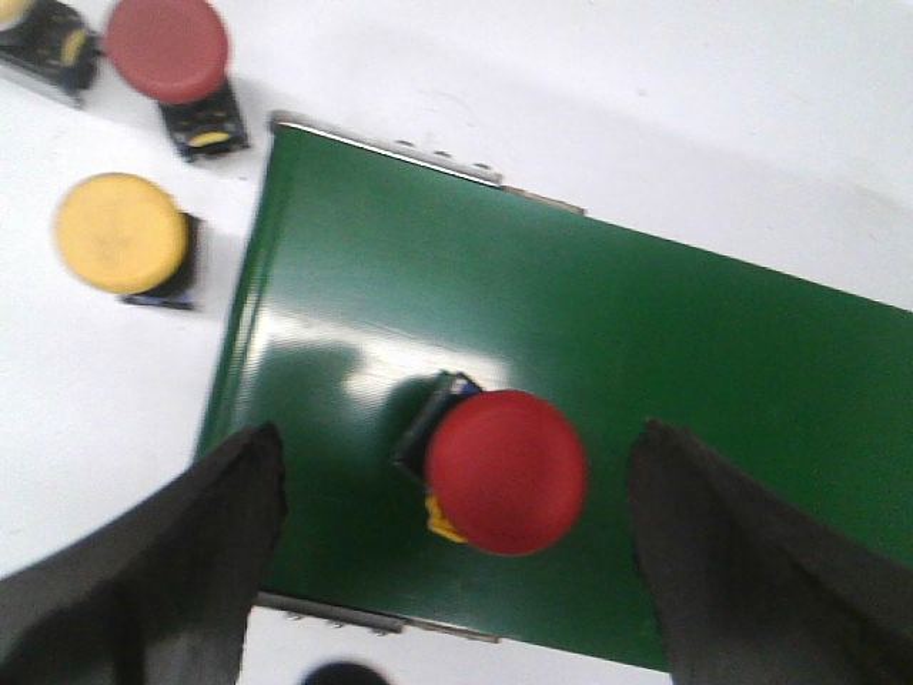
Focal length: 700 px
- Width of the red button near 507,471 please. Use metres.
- Around 0.039 m
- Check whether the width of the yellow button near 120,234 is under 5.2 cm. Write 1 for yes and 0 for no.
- 1
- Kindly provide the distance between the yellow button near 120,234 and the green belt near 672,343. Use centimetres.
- Around 19.0 cm
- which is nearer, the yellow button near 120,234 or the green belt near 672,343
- The yellow button
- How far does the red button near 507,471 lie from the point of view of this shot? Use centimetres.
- Around 16.3 cm
